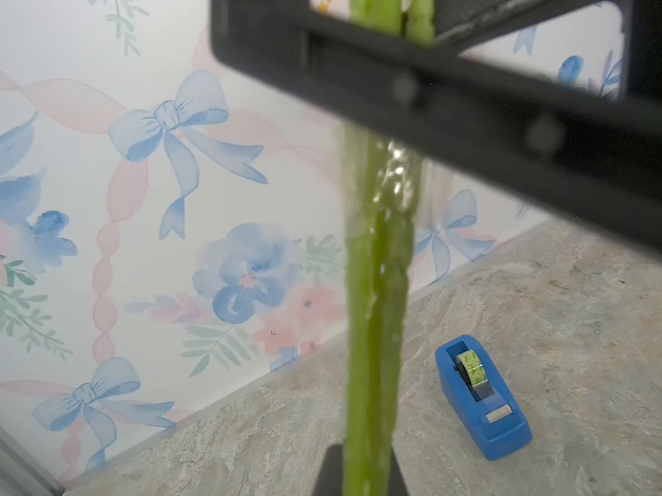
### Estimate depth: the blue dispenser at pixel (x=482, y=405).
roughly 425mm

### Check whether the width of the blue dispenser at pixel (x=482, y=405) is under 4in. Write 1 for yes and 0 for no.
1

